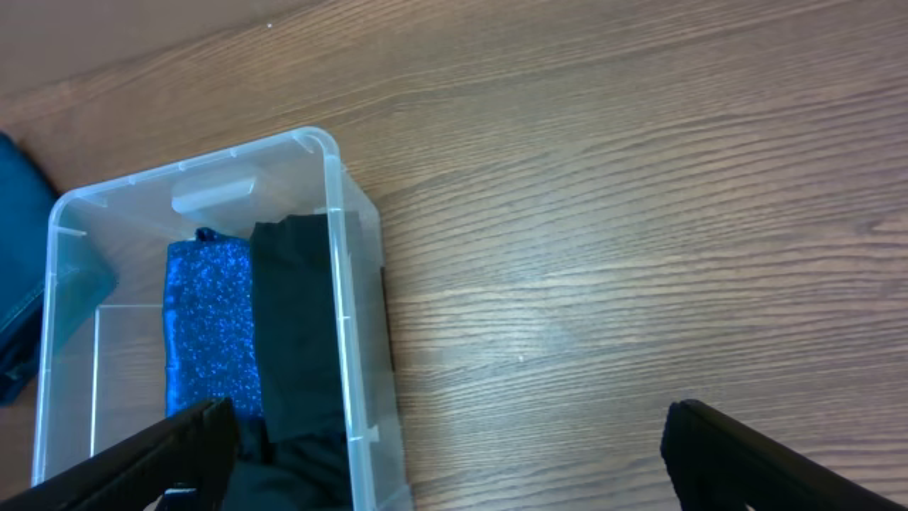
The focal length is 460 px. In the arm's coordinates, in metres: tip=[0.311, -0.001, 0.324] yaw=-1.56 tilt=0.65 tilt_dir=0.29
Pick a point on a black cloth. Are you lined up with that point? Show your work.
Black cloth: pixel (291, 470)
Where the gripper would land if lowered vertically: (529, 363)
Error right in the image ~ -0.198 m
Error up in the image ~ -0.090 m
Image right, in the arm's axes = (cos(yaw), sin(yaw)) = (cos(-1.56), sin(-1.56)) = (0.011, -1.000)
Image up, in the arm's axes = (-sin(yaw), cos(yaw)) = (1.000, 0.011)
Move = error right * image right + error up * image up = -0.198 * (0.011, -1.000) + (-0.090) * (1.000, 0.011) = (-0.092, 0.197) m
New position = tip + move = (0.311, -0.001) + (-0.092, 0.197) = (0.219, 0.196) m
Length of the move = sqrt((-0.092)**2 + 0.197**2) = 0.217 m
Lined up (within 0.02 m)? 0.217 >= 0.02, so no
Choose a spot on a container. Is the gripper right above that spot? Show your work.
Container: pixel (266, 179)
Where the gripper would land if lowered vertically: (529, 363)
Error right in the image ~ -0.220 m
Error up in the image ~ 0.157 m
Image right, in the arm's axes = (cos(yaw), sin(yaw)) = (cos(-1.56), sin(-1.56)) = (0.011, -1.000)
Image up, in the arm's axes = (-sin(yaw), cos(yaw)) = (1.000, 0.011)
Move = error right * image right + error up * image up = -0.220 * (0.011, -1.000) + 0.157 * (1.000, 0.011) = (0.155, 0.222) m
New position = tip + move = (0.311, -0.001) + (0.155, 0.222) = (0.466, 0.221) m
Length of the move = sqrt(0.155**2 + 0.222**2) = 0.271 m
Lined up (within 0.02 m)? 0.271 >= 0.02, so no
